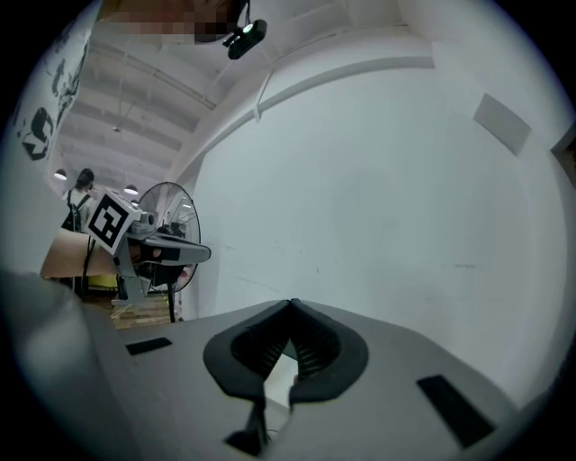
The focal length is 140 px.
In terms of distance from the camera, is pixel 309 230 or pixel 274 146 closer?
pixel 309 230

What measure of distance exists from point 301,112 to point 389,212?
0.754m

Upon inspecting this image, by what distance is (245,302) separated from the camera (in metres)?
0.662

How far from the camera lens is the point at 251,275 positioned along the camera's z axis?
664 mm

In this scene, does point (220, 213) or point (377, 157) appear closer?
point (377, 157)

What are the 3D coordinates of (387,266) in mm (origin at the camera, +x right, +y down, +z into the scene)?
(305, 115, 362)

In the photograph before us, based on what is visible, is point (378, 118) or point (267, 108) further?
point (267, 108)

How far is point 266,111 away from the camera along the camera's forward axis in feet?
2.893

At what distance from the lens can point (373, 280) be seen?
0.378 m

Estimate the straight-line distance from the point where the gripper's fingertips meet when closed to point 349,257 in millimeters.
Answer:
389

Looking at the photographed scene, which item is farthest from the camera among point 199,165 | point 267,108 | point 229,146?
point 199,165

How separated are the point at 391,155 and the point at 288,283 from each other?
2.100 feet

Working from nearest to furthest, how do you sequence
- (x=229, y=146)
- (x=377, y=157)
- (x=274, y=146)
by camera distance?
1. (x=377, y=157)
2. (x=274, y=146)
3. (x=229, y=146)

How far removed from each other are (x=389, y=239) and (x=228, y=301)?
0.893 m

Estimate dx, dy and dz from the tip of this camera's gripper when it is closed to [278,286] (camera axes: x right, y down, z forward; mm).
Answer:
(-41, 198, 458)

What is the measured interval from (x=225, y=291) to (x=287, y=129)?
3.514 ft

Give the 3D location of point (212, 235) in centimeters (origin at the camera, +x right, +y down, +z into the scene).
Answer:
(-58.4, 4.7, 95.3)

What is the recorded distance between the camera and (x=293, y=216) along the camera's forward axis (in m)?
0.580

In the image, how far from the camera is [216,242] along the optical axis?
2.977 ft

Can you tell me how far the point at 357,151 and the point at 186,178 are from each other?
9.577 feet

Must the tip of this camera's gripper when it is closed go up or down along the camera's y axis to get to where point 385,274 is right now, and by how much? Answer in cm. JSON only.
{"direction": "down", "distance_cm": 8.7}

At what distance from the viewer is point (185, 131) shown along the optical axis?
8.438ft

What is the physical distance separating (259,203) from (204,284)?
2.659 feet

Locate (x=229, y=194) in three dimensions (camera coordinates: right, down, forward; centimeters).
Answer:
(-43.7, -25.5, 91.7)

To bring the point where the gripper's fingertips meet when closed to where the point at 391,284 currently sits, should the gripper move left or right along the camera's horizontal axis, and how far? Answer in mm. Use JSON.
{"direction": "right", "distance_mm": 321}

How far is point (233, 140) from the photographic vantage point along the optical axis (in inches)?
42.30

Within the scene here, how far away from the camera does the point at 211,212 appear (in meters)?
1.026
